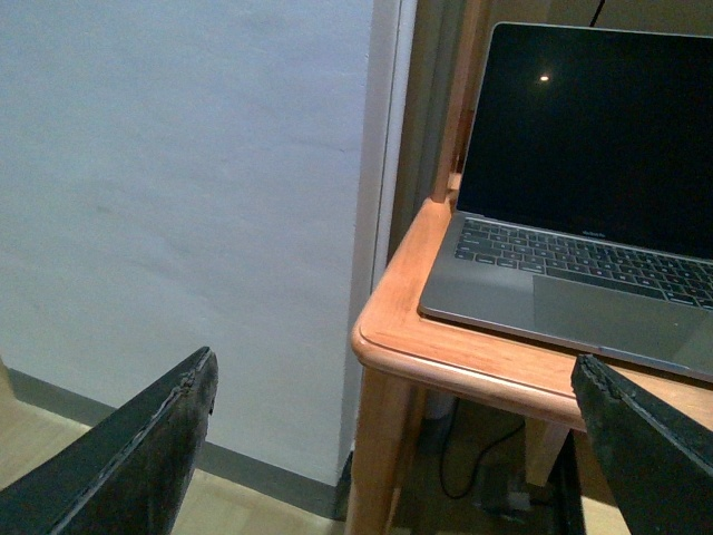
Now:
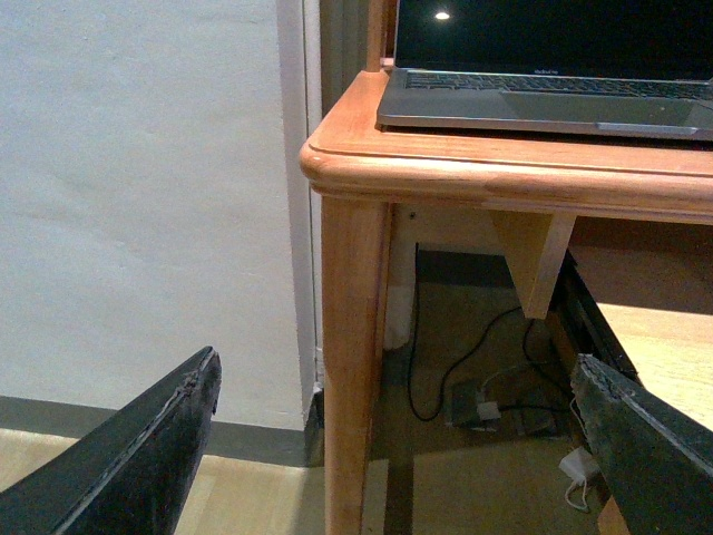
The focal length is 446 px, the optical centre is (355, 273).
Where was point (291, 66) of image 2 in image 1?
[369, 182]
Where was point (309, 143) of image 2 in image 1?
[359, 327]
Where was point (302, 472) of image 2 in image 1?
[328, 523]
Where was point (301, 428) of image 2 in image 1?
[334, 484]
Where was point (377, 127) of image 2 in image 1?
[418, 312]
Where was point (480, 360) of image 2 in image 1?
[520, 442]
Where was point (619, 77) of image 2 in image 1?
[668, 249]
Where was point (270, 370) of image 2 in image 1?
[312, 427]
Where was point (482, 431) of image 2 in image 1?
[510, 521]
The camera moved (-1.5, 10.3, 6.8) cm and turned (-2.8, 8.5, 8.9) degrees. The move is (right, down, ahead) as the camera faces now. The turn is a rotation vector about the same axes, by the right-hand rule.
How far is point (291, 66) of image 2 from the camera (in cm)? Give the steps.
Same point in image 1: (369, 182)
Lens distortion: small
Corrected for the turn = (369, 182) rotated by (2.8, -8.5, -8.9) degrees = (286, 162)
Shift in y = 162 - 66 = 96 px
Pixels from centre = 162 - 273 = -111 px
Depth = (focal length * move down - pixels from centre * move ahead) / shift = (446 * 10.3 - (-111) * 6.8) / 96 = (4593.8 - (-754.8)) / 96 = 5348.6 / 96 = 55.7 cm
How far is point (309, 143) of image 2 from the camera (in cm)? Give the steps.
Same point in image 1: (359, 327)
Lens distortion: small
Corrected for the turn = (359, 327) rotated by (2.8, -8.5, -8.9) degrees = (300, 309)
Shift in y = 309 - 143 = 166 px
Pixels from centre = 309 - 273 = 36 px
Depth = (focal length * move down - pixels from centre * move ahead) / shift = (446 * 10.3 - 36 * 6.8) / 166 = (4593.8 - 244.8) / 166 = 4349 / 166 = 26.2 cm
